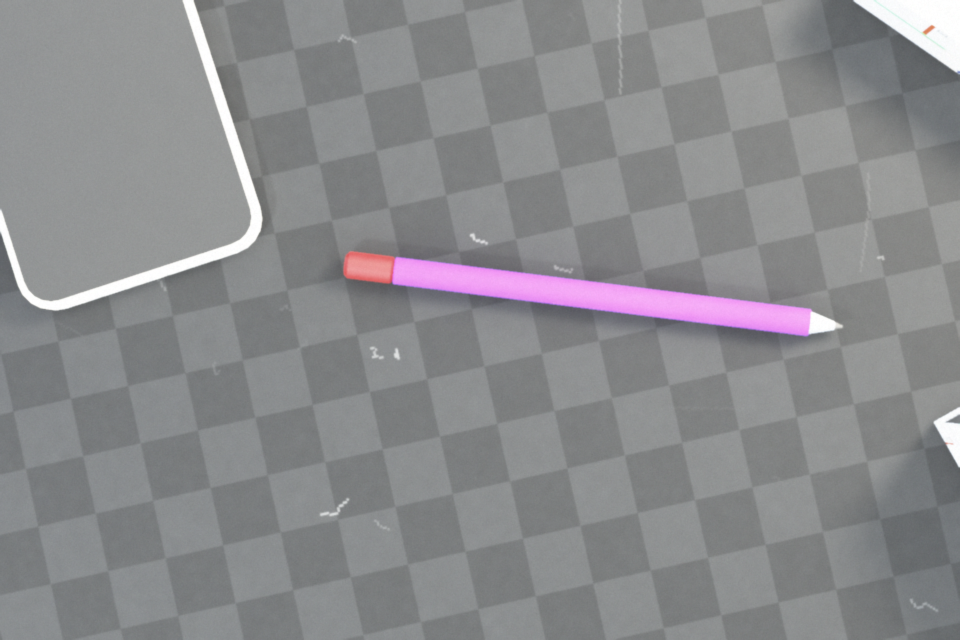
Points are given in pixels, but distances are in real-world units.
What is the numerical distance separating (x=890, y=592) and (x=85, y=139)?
27.0 centimetres

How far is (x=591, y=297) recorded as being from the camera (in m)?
0.563

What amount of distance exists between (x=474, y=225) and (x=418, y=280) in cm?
2.4

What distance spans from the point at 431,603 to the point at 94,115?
173 millimetres

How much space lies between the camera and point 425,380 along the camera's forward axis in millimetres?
570

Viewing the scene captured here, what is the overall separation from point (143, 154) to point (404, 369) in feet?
0.324

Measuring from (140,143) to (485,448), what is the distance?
0.135 meters

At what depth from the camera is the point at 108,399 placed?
1.869ft

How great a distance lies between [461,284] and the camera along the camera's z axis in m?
0.563

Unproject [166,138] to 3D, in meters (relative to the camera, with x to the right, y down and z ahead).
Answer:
(-0.091, -0.053, 0.564)

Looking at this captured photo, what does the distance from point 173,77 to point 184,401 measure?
95 millimetres

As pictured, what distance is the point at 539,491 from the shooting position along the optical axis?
0.569 metres

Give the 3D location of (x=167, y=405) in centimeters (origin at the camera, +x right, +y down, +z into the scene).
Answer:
(-9.2, 2.5, 57.0)

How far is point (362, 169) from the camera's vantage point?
0.572 metres

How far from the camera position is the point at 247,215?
1.847 ft

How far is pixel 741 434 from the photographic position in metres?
0.569

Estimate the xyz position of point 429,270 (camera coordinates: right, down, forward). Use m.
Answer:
(-0.015, -0.014, 0.563)

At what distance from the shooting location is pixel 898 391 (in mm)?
569
